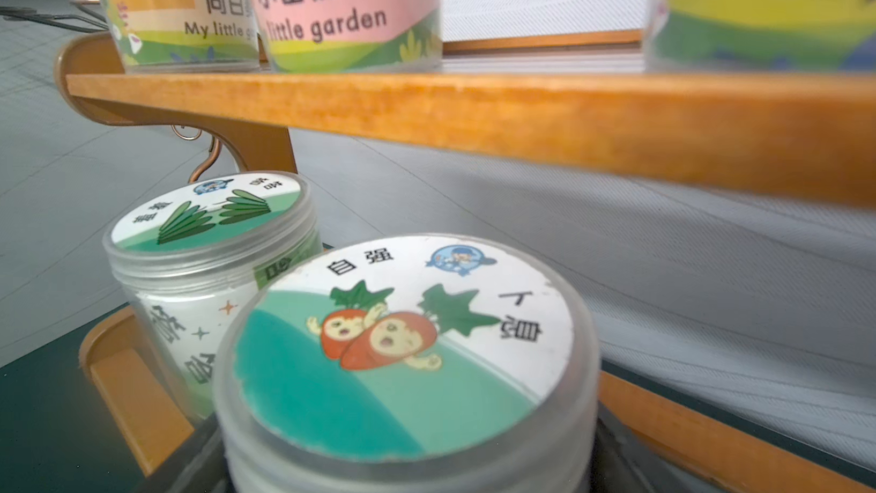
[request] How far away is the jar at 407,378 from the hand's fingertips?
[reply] 1.3 in
